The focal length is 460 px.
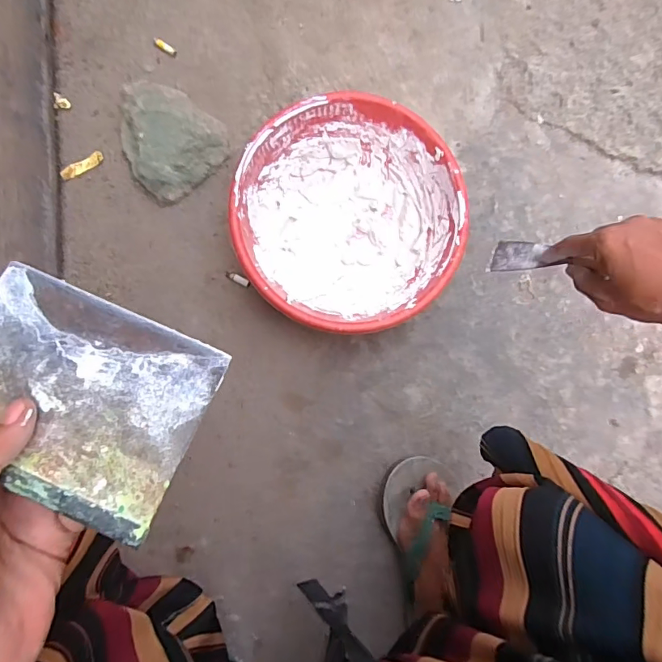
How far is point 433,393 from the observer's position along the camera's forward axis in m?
0.600

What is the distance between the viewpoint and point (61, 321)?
0.218 meters

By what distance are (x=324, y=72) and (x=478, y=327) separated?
396 millimetres

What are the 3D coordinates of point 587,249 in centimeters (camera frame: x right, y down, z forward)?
(20.7, -6.6, 37.4)

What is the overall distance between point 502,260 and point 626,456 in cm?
34.4

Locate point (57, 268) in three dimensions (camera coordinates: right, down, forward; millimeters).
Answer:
(-312, -72, 525)

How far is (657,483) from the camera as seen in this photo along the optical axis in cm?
62.4

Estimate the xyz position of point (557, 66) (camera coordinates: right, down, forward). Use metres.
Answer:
(0.314, -0.367, 0.636)

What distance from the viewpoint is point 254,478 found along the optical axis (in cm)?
57.5

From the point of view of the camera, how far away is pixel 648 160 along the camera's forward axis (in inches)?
25.12

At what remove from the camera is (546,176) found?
628 mm

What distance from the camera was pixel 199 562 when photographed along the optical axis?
22.11 inches

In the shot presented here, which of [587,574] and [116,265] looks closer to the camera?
[587,574]

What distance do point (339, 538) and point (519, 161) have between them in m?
0.546

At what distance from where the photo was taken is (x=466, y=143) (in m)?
0.615

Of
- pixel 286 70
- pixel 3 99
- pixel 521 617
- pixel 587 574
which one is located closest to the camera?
pixel 587 574

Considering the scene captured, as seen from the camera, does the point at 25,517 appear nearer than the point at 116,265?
Yes

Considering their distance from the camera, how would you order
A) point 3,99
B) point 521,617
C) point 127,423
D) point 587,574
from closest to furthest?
point 127,423 < point 587,574 < point 521,617 < point 3,99

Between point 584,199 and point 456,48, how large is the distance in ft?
0.890

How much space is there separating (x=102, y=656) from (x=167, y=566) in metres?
0.223

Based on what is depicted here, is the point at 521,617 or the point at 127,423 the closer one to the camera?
the point at 127,423

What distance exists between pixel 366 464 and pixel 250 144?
403 mm

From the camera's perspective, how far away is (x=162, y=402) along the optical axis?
0.212 m
